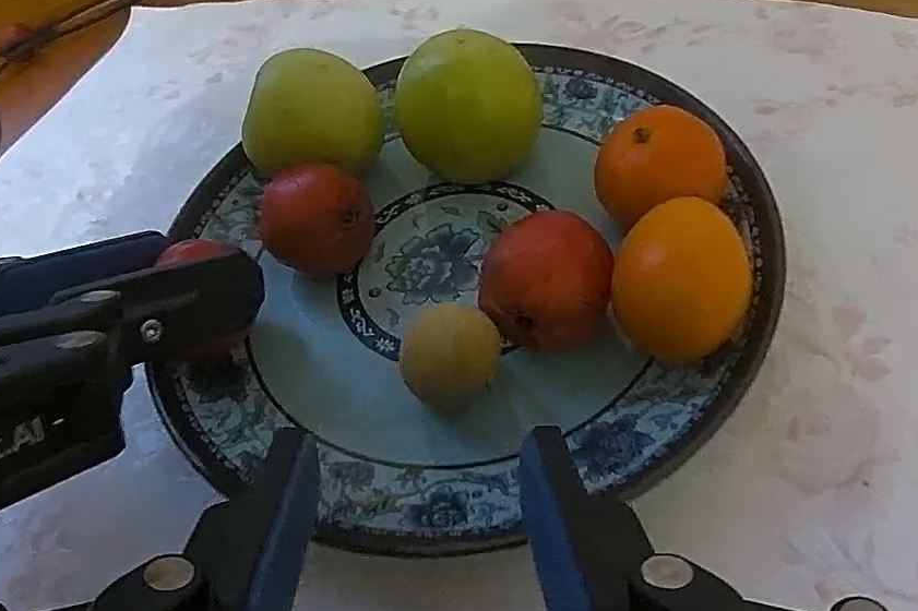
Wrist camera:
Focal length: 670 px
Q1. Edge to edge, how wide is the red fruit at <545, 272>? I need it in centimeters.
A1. about 2.9 centimeters

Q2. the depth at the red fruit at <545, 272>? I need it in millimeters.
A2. about 146 millimeters

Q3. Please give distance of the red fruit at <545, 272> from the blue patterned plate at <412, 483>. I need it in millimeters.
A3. about 55 millimeters

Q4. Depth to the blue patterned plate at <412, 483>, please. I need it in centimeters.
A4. about 14.5 centimeters

